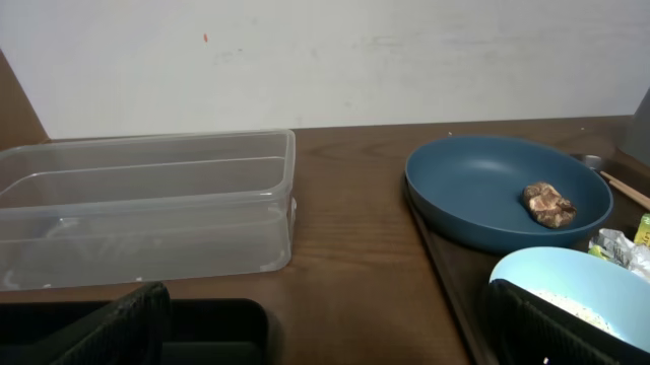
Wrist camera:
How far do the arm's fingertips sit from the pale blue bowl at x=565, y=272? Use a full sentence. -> The pale blue bowl is located 24.9cm from the end effector's fingertips.
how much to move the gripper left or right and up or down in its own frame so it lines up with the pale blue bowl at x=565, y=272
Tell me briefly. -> It's 18.7cm to the right and 10.3cm down.
